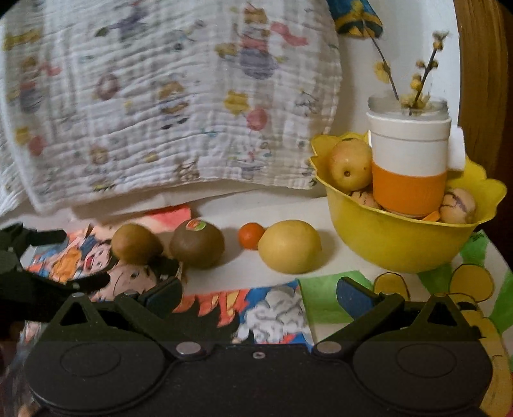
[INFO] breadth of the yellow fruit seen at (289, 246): 2.5 inches
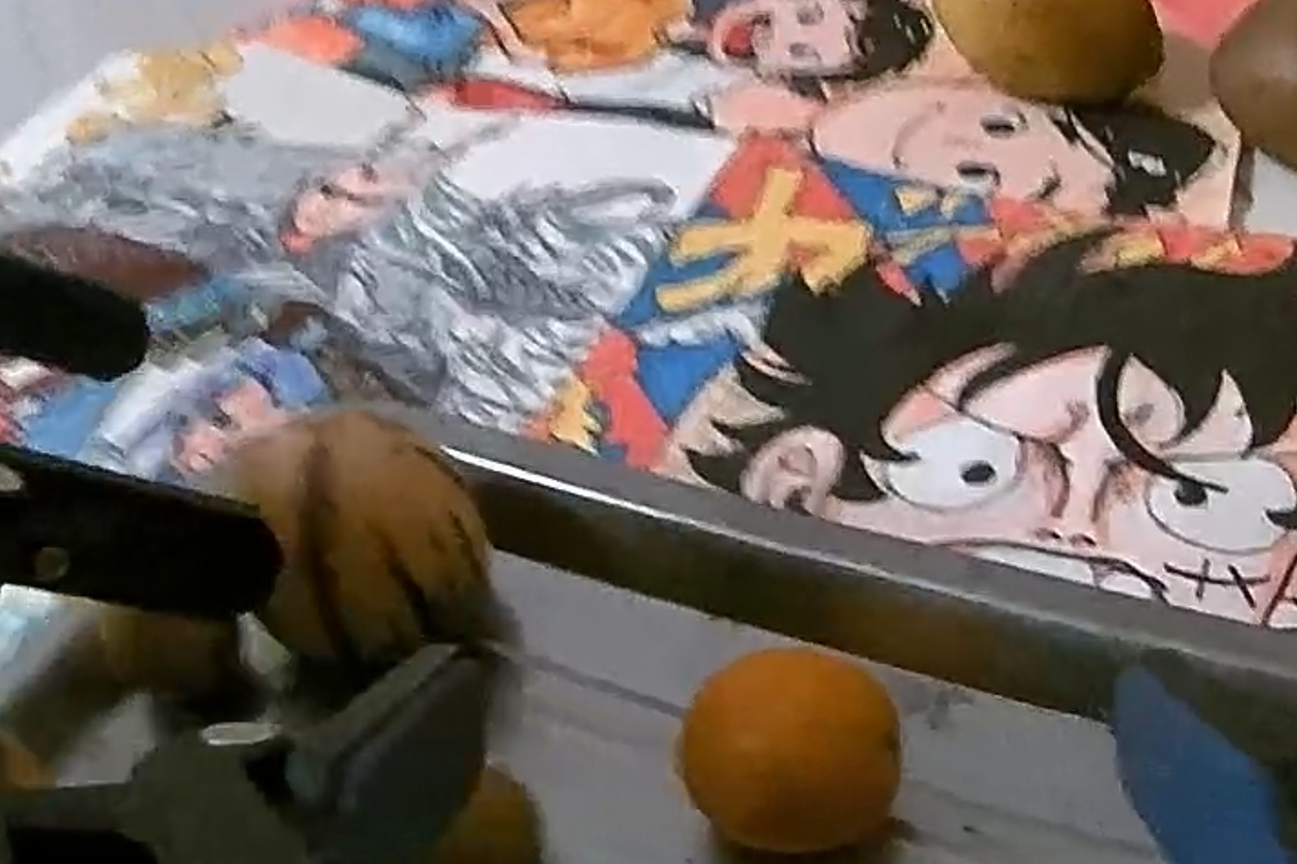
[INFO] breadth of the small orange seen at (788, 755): 1.4 inches
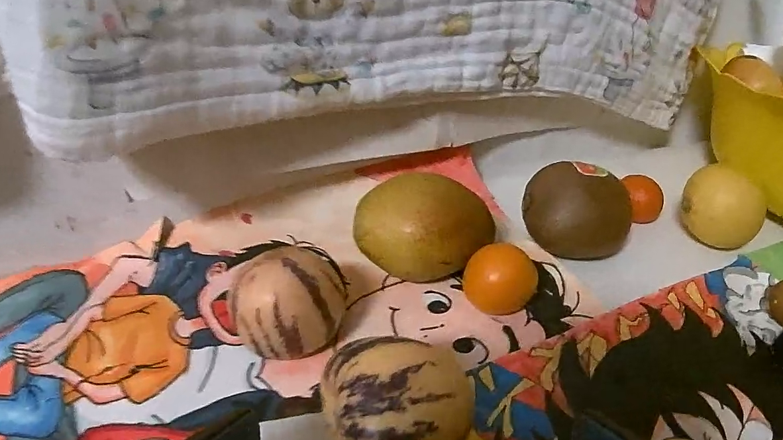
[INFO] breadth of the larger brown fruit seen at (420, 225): 2.3 inches
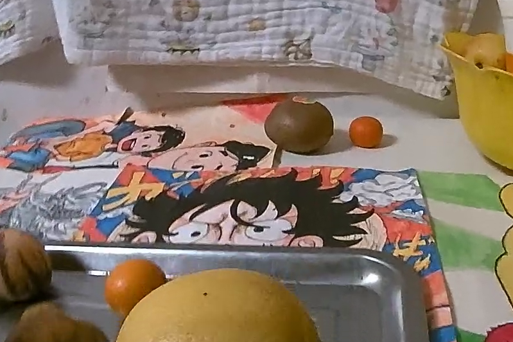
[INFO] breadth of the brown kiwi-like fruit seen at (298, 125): 2.6 inches
